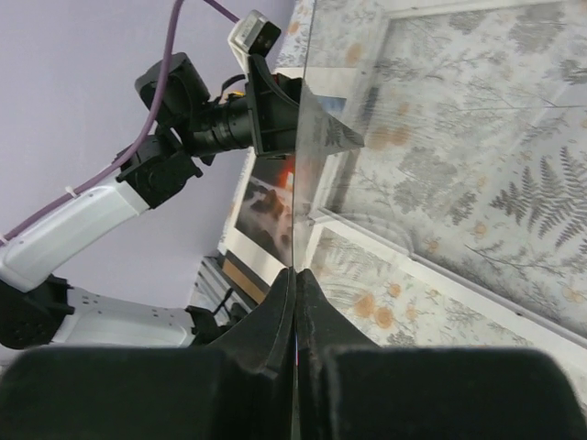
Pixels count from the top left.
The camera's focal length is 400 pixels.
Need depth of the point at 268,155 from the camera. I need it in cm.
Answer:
About 40.6 centimeters
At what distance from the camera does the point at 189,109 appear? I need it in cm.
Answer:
About 44.8 centimeters
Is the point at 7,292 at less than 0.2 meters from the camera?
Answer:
Nope
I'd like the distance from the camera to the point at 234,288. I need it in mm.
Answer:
About 841 millimeters
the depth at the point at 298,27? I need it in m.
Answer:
About 0.814 meters
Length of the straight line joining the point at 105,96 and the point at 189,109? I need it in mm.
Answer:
About 414 millimeters
